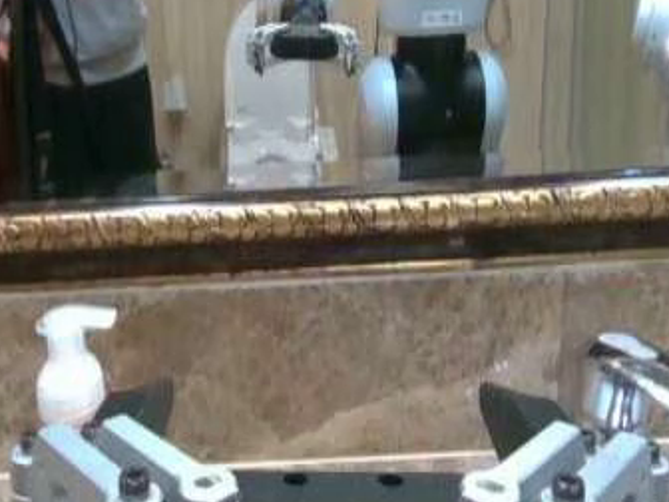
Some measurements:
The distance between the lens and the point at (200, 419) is 477 mm.
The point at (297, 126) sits 2272 mm from the camera.
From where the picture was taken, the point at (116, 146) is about 1440 mm away.
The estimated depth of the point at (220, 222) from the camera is 432 mm.
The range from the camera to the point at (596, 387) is 394 mm.
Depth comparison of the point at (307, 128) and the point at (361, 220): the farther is the point at (307, 128).
